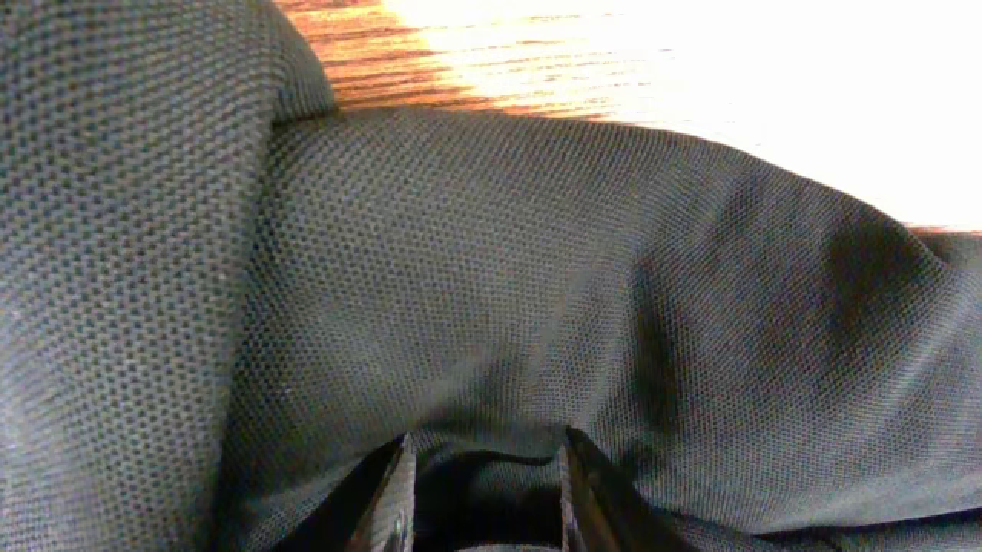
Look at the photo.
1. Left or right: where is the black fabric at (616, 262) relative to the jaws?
I'd say right.
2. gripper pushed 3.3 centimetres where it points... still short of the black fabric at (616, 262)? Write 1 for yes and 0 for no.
0
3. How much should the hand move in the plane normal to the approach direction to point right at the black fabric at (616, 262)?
It's 2.4 centimetres to the right and 3.4 centimetres up.
